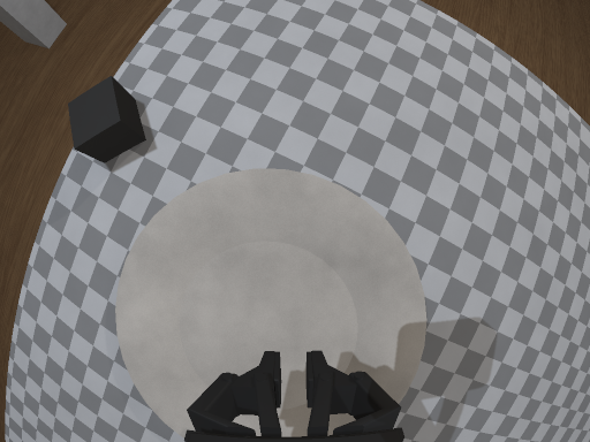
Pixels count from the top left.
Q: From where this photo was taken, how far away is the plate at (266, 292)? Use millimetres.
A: The camera is 204 millimetres from the plate at (266, 292).
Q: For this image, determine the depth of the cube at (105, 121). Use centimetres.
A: Roughly 17 centimetres from the viewpoint.
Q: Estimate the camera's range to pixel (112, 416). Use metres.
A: 0.20 metres from the camera.
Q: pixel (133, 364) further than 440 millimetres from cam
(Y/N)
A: N
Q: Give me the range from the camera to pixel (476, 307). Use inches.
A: About 8 inches from the camera.
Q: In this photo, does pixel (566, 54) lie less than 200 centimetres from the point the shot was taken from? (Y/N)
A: Y
